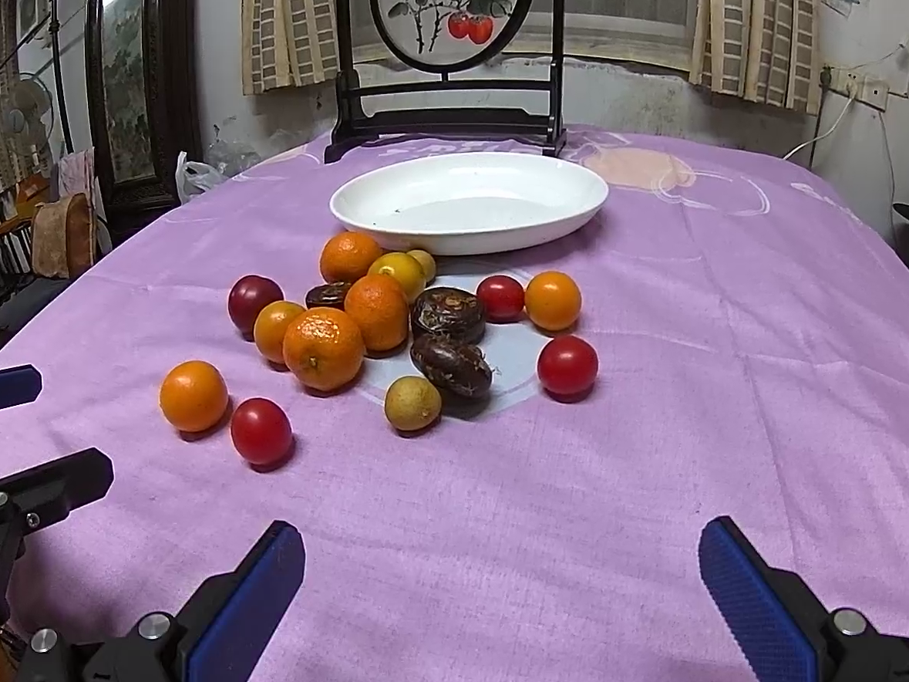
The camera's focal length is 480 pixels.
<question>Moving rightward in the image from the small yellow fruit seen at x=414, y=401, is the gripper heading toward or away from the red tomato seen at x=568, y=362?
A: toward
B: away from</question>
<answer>A</answer>
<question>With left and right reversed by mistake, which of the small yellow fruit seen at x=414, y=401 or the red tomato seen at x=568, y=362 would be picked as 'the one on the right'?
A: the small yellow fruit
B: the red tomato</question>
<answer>A</answer>
